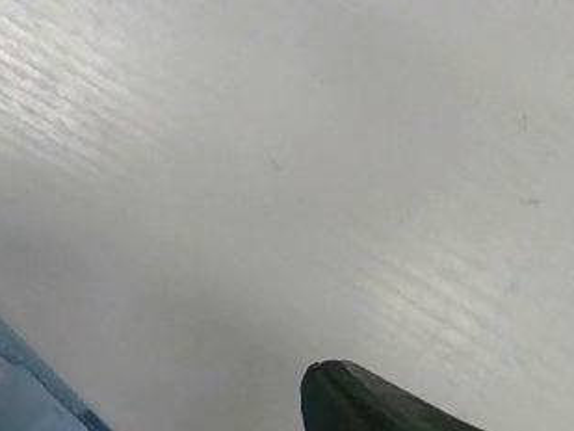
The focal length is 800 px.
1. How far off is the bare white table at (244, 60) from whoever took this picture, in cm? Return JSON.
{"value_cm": 21.2}
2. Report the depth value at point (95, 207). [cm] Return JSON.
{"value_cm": 20.0}
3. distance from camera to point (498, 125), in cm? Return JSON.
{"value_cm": 23.7}
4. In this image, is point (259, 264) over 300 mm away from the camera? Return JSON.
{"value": false}
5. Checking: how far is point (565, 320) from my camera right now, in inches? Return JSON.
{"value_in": 9.8}
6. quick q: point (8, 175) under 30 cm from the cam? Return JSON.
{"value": true}
